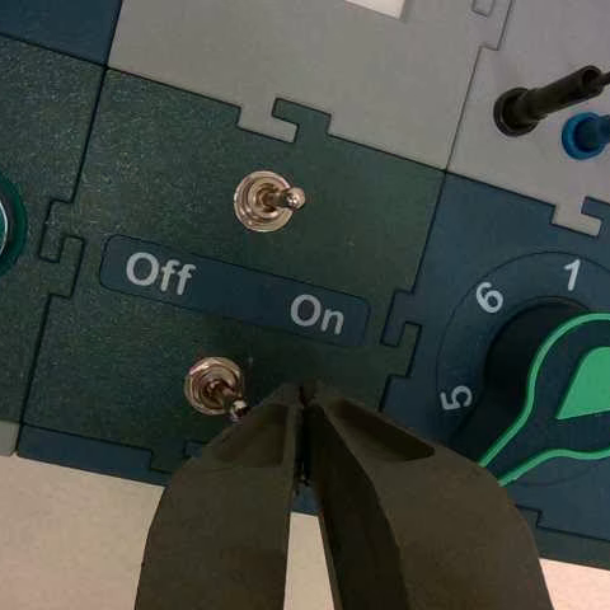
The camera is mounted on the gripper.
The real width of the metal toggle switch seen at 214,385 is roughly 1.7 cm.
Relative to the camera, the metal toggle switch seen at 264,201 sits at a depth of 14.8 cm.
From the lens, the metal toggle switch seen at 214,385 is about 15.3 cm away.
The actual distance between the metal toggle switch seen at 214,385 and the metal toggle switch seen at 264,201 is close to 5.3 cm.
